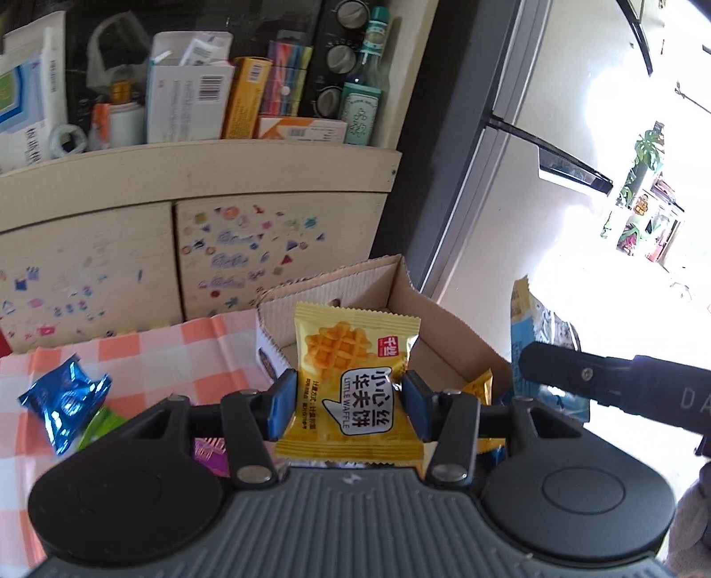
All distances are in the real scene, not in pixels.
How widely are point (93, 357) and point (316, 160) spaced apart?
1.113ft

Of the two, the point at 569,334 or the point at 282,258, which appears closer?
the point at 569,334

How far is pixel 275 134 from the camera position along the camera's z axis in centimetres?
32.3

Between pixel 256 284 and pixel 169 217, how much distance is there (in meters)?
0.147

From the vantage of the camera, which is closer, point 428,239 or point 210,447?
point 210,447

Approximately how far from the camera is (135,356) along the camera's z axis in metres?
0.307

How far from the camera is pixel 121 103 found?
22.3 centimetres

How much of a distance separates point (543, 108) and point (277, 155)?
0.320m

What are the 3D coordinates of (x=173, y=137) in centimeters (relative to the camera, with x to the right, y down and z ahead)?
(-16.8, -15.2, 25.2)

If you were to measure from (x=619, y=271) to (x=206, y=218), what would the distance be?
2.731 metres

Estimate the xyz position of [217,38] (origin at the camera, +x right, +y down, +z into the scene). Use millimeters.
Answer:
(-113, -220, 198)

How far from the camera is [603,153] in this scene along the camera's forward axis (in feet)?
1.484

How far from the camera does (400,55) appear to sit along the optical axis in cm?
32.1

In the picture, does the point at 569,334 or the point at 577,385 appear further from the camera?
the point at 569,334

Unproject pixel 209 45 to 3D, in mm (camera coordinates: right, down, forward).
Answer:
(-120, -214, 198)

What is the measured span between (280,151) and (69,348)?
33.8cm

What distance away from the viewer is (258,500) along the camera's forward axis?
0.052 m

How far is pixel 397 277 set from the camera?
41.1 centimetres

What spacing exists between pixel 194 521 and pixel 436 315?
1.171 feet

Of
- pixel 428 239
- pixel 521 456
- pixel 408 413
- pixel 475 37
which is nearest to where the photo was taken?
pixel 521 456

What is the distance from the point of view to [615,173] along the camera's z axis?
569mm

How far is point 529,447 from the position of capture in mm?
63

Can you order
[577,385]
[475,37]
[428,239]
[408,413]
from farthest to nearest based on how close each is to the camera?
[428,239] → [475,37] → [408,413] → [577,385]
